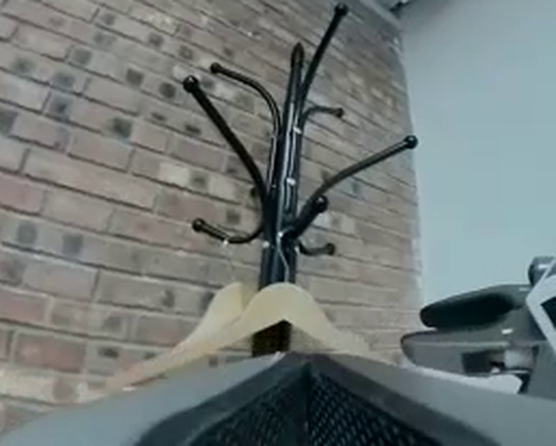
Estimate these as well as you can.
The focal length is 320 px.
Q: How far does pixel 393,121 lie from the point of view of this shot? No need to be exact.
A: around 40 in
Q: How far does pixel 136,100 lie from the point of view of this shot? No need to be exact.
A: around 22 in
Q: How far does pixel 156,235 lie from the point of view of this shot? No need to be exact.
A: around 22 in
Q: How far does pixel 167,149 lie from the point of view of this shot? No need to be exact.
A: around 23 in
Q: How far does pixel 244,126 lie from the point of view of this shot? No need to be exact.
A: around 27 in
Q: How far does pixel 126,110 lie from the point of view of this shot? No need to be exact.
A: around 22 in
